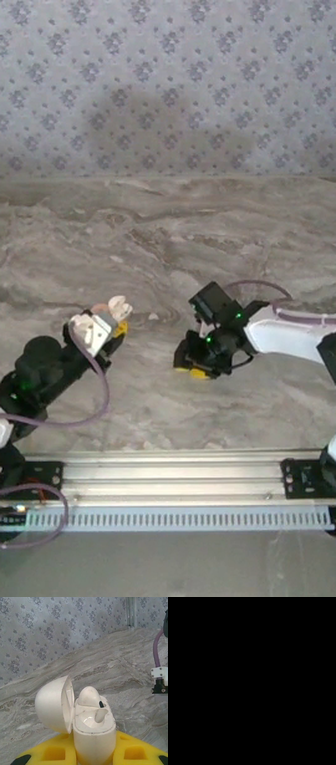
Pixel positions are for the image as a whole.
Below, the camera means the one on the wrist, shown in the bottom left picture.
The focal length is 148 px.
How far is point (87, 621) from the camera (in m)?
0.677
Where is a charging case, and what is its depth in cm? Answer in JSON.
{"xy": [94, 735], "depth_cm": 6.0}
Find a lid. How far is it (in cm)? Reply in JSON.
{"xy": [54, 703], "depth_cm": 6.4}
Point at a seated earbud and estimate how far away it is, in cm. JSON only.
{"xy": [89, 696], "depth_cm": 8.6}
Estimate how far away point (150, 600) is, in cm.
71.8
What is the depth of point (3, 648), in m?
0.499
